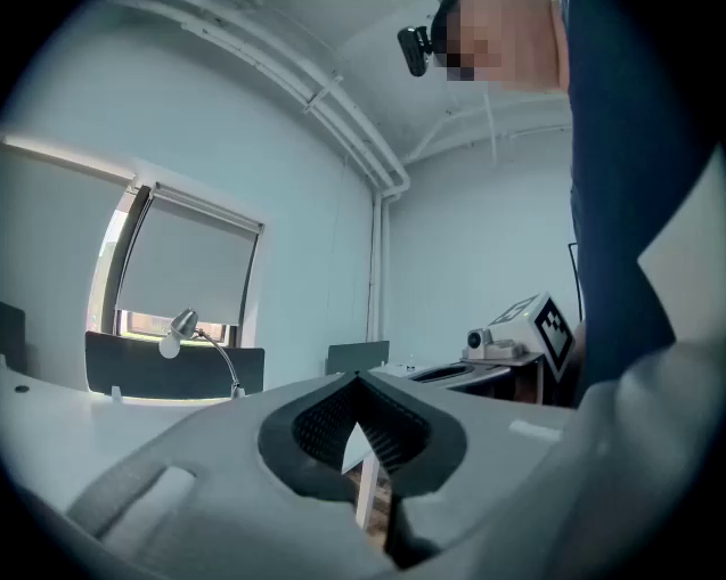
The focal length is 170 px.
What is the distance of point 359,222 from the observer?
1.740 m

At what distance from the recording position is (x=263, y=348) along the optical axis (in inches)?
33.50

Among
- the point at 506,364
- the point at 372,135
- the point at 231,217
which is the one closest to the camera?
the point at 506,364

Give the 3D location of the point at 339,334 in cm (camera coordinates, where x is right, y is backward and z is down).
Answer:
(-19.4, -136.4, 36.2)

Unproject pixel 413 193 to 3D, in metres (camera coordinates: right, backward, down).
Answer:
(0.648, -1.997, -1.249)

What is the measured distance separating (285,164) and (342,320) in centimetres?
130.4

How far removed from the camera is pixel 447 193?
5.734 ft

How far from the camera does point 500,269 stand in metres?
1.353

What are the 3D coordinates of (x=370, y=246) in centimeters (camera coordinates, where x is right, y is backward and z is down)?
(8.9, -187.6, -48.3)

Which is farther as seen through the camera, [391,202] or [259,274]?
[391,202]

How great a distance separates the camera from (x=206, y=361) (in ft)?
1.805

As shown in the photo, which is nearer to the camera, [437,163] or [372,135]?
[372,135]

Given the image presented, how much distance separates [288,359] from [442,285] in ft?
4.907

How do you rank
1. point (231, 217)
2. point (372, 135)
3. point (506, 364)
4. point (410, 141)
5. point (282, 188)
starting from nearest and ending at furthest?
point (506, 364) → point (231, 217) → point (282, 188) → point (372, 135) → point (410, 141)

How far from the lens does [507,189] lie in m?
1.370

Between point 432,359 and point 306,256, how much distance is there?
145.7 cm

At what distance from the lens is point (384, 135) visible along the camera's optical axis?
1689 millimetres

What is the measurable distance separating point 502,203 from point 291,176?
201.0cm

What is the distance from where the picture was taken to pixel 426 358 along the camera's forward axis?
1.568 metres

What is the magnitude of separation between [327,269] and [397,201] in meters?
1.477

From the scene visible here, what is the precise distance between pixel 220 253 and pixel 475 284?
203.3cm

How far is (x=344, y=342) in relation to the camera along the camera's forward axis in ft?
4.630
